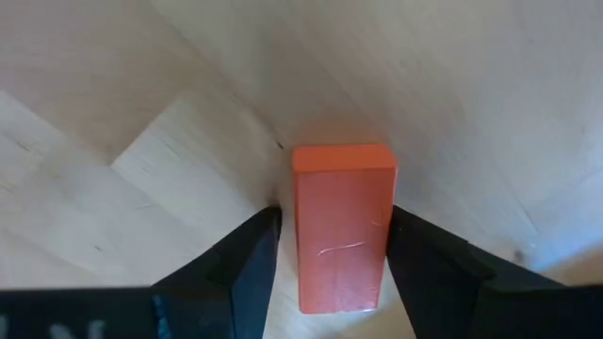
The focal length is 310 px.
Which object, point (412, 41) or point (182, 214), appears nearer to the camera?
point (412, 41)

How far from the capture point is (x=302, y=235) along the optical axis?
0.09 metres

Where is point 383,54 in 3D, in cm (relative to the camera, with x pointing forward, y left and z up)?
(8.1, -2.2, 3.1)

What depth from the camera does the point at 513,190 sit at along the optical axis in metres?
0.11

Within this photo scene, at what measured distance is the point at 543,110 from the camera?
93mm

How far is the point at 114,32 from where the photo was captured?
7.4 cm

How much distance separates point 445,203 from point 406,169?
0.071 ft

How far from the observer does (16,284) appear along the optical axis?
11.4 cm

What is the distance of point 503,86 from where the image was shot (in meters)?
0.09

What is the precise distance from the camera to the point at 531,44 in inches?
3.26

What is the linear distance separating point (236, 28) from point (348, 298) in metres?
0.09

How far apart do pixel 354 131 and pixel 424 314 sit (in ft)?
0.17

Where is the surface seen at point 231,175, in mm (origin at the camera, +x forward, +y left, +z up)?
(95, 22, -2)

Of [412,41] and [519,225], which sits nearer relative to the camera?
[412,41]

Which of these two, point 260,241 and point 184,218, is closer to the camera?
point 260,241

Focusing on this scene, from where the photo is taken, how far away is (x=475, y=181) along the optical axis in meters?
0.10

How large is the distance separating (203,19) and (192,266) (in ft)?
0.19

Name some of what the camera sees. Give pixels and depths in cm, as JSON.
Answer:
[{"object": "red block", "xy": [341, 224], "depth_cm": 8.9}]
